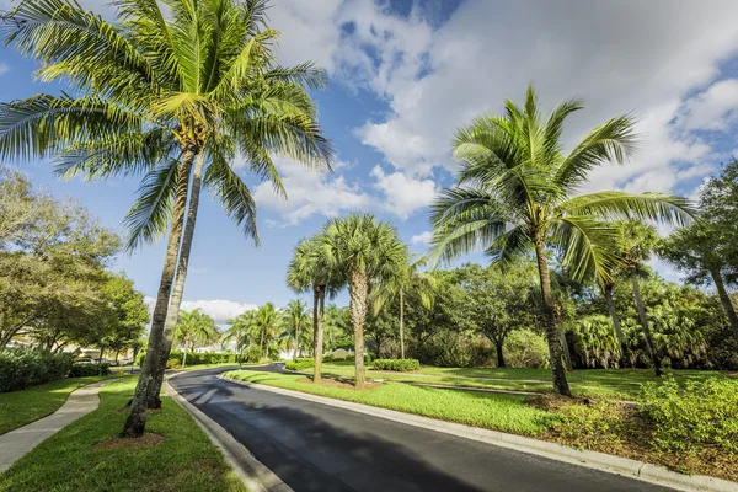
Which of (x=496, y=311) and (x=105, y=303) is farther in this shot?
(x=496, y=311)

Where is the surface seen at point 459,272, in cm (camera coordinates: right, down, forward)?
(905, 265, 3195)

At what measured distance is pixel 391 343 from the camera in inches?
1603

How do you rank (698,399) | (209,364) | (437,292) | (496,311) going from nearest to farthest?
(698,399) → (496,311) → (437,292) → (209,364)

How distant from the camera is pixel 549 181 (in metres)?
8.20

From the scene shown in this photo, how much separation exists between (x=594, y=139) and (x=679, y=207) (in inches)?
99.8

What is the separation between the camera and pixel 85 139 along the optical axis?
7.30 m

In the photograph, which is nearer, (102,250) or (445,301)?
(102,250)

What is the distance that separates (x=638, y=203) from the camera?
26.6ft

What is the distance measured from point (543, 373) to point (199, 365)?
47.4 meters

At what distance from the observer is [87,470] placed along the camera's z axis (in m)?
4.66

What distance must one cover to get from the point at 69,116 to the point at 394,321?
1263 inches

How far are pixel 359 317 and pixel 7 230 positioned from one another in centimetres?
1686

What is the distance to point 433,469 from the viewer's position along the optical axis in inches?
209

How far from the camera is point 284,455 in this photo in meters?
6.14

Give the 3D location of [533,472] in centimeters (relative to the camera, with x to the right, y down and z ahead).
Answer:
(259, 359, 504)

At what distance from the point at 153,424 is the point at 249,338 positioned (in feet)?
205

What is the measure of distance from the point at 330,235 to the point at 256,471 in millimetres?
12004

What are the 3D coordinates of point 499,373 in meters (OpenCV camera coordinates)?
(8.47, 8.23, 20.64)

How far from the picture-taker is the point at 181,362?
46.0 metres

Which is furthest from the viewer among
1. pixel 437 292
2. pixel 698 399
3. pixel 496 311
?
pixel 437 292

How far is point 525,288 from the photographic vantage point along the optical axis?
26203mm
